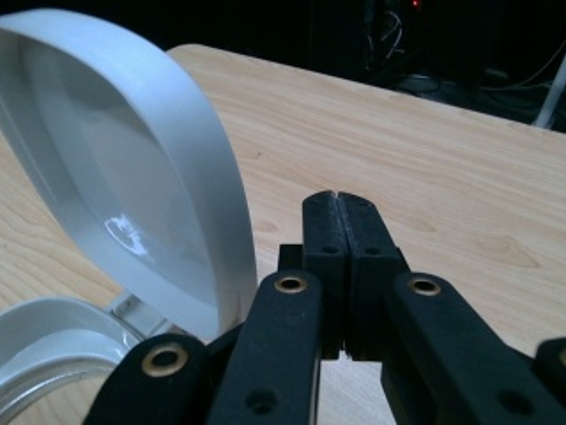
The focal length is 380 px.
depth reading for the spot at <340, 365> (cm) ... 19.8
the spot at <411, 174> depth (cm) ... 30.5
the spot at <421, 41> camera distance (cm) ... 154.6
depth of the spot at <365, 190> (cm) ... 29.6
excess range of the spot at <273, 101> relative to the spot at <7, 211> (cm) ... 9.8
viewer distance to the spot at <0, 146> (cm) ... 38.4
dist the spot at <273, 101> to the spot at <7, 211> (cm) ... 25.8
